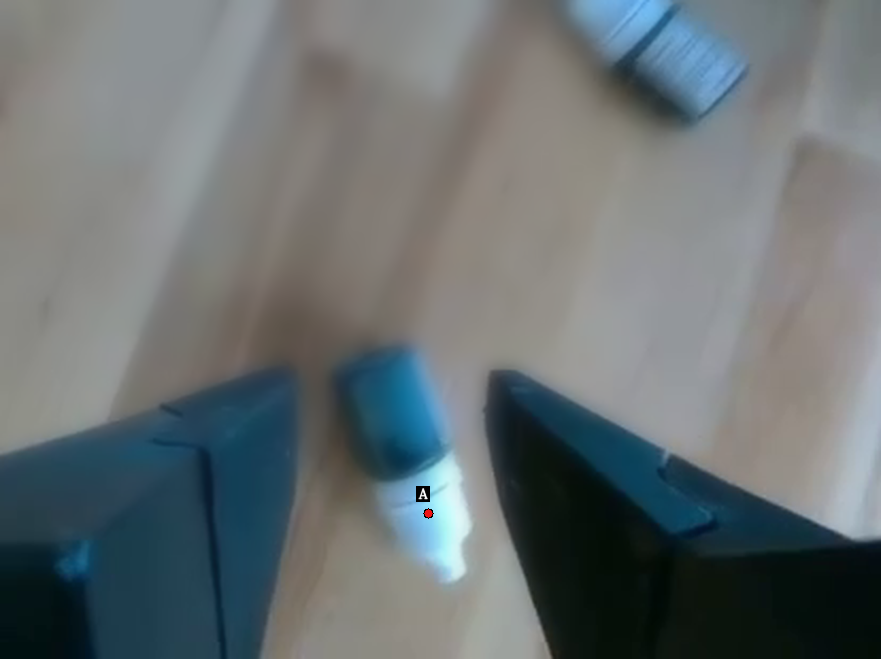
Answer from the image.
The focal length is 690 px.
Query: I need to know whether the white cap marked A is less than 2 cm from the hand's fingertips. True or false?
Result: false
